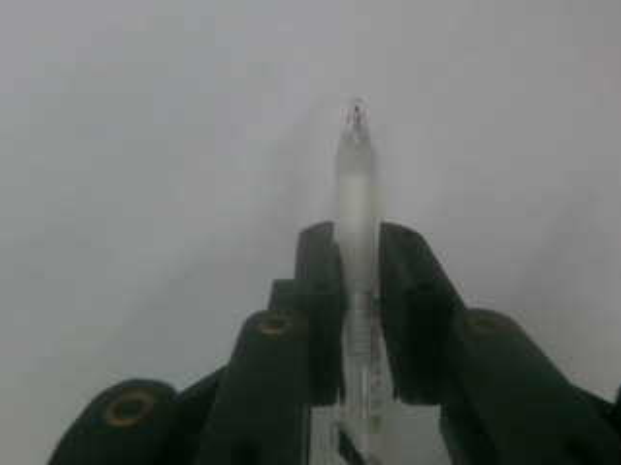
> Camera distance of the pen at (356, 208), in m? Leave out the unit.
0.09
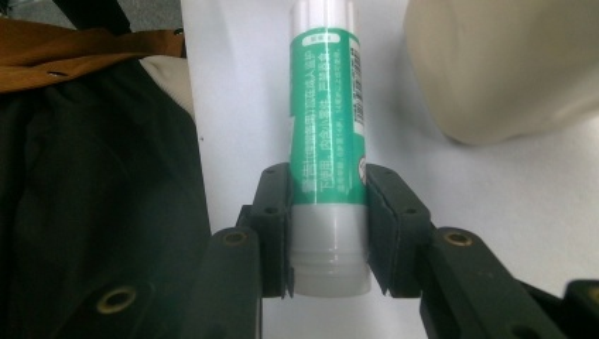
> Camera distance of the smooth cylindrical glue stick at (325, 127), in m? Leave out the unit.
0.08
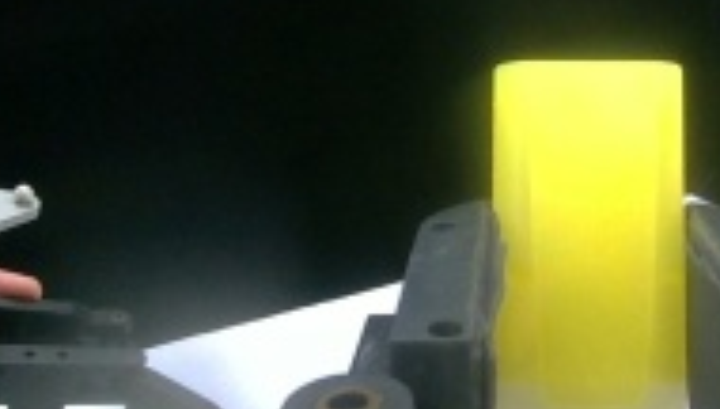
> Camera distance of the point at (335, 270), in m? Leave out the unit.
0.90
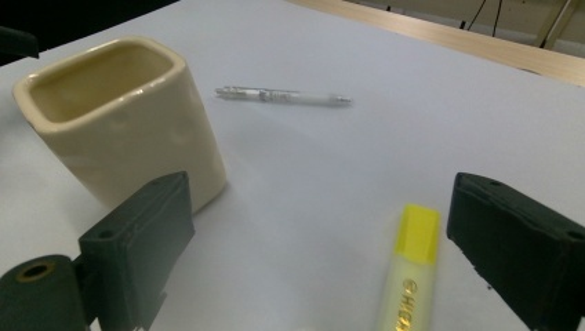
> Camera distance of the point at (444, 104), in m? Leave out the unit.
0.29
